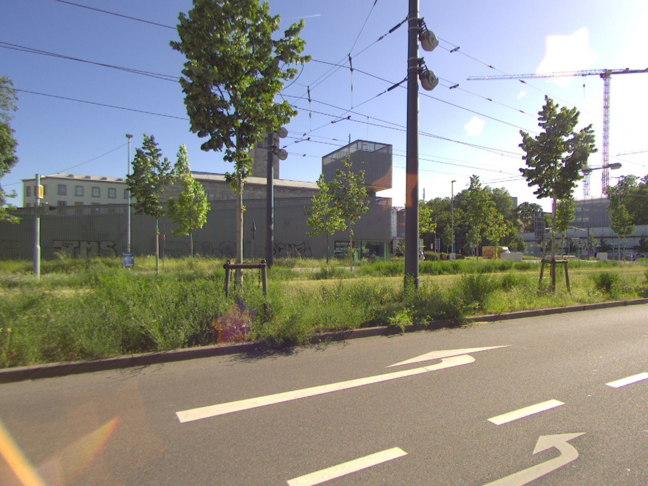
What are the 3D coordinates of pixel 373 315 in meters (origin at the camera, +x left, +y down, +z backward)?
(-0.88, 1.23, -7.07)

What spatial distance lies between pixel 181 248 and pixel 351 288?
30297mm

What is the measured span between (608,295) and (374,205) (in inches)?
1391

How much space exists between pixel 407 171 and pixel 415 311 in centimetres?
403

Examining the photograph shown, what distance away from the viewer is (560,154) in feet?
38.7

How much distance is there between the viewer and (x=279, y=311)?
6.19 m

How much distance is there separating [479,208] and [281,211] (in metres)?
20.8

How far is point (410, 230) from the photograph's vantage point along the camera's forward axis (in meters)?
10.3

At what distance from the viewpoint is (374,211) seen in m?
45.8

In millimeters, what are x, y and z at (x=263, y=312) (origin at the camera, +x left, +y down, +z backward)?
(976, 1078, -6515)

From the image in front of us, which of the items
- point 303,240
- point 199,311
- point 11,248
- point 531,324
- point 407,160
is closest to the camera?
point 199,311

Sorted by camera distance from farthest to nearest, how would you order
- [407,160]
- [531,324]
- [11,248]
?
1. [11,248]
2. [407,160]
3. [531,324]

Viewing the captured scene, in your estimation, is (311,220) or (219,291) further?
(311,220)

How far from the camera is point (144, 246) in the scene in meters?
35.5

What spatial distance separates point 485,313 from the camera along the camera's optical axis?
803 centimetres

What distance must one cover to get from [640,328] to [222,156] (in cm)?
808

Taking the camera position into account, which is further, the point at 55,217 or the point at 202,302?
the point at 55,217

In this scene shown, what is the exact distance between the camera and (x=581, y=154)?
11038 mm

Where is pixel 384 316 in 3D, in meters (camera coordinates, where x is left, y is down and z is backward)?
(-1.08, 1.26, -7.17)

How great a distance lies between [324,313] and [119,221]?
33186 millimetres

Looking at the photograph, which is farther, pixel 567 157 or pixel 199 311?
pixel 567 157

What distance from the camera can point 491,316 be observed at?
812 cm

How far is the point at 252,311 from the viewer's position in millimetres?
6506
